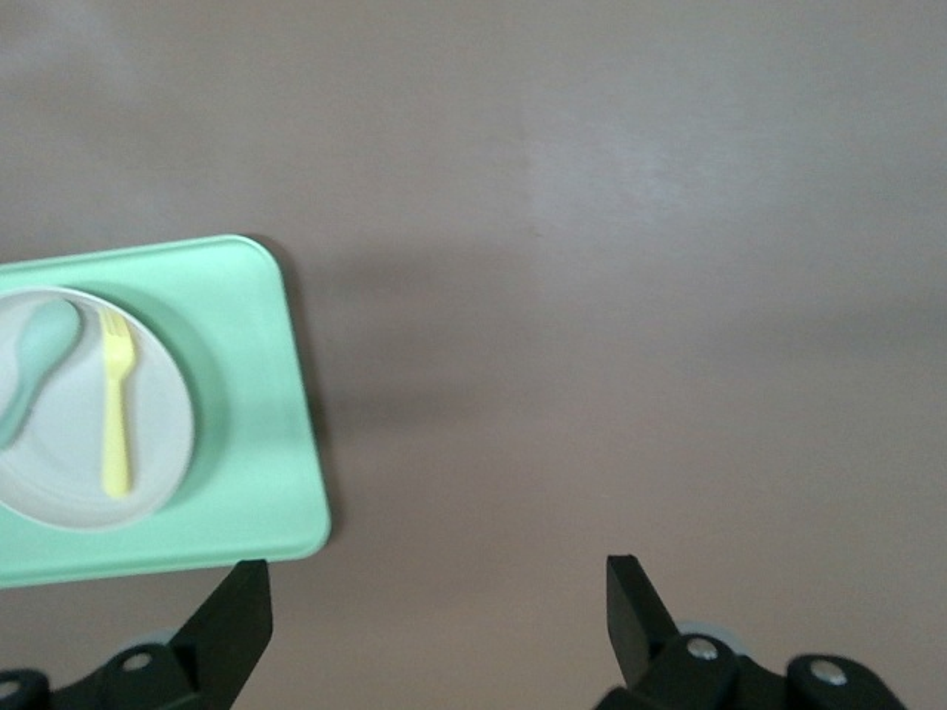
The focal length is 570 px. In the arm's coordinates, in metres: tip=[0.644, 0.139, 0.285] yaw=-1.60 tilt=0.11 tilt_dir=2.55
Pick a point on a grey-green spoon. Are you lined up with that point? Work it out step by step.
Grey-green spoon: pixel (51, 332)
Going straight down, the gripper lands at: (481, 355)
Error right in the image ≈ -0.319 m
Error up in the image ≈ 0.028 m
Image right, in the arm's axes = (cos(yaw), sin(yaw)) = (cos(-1.60), sin(-1.60)) = (-0.029, -1.000)
Image up, in the arm's axes = (-sin(yaw), cos(yaw)) = (1.000, -0.029)
Move = error right × image right + error up × image up = -0.319 × (-0.029, -1.000) + 0.028 × (1.000, -0.029) = (0.037, 0.318) m
New position = tip + move = (0.644, 0.139) + (0.037, 0.318) = (0.681, 0.457) m
Distance to move = √(0.037² + 0.318²) = 0.320 m
Lined up (within 0.02 m)? 0.320 ≥ 0.02, so no
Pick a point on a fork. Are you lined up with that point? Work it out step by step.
Fork: pixel (120, 355)
Going straight down, the gripper lands at: (481, 355)
Error right in the image ≈ -0.281 m
Error up in the image ≈ 0.005 m
Image right, in the arm's axes = (cos(yaw), sin(yaw)) = (cos(-1.60), sin(-1.60)) = (-0.029, -1.000)
Image up, in the arm's axes = (-sin(yaw), cos(yaw)) = (1.000, -0.029)
Move = error right × image right + error up × image up = -0.281 × (-0.029, -1.000) + 0.005 × (1.000, -0.029) = (0.013, 0.281) m
New position = tip + move = (0.644, 0.139) + (0.013, 0.281) = (0.657, 0.420) m
Distance to move = √(0.013² + 0.281²) = 0.281 m
Lined up (within 0.02 m)? 0.281 ≥ 0.02, so no
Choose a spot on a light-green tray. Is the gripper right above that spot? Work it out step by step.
Light-green tray: pixel (209, 295)
Going straight down, the gripper lands at: (481, 355)
Error right in the image ≈ -0.208 m
Error up in the image ≈ 0.051 m
Image right, in the arm's axes = (cos(yaw), sin(yaw)) = (cos(-1.60), sin(-1.60)) = (-0.029, -1.000)
Image up, in the arm's axes = (-sin(yaw), cos(yaw)) = (1.000, -0.029)
Move = error right × image right + error up × image up = -0.208 × (-0.029, -1.000) + 0.051 × (1.000, -0.029) = (0.057, 0.207) m
New position = tip + move = (0.644, 0.139) + (0.057, 0.207) = (0.701, 0.346) m
Distance to move = √(0.057² + 0.207²) = 0.215 m
Lined up (within 0.02 m)? 0.215 ≥ 0.02, so no
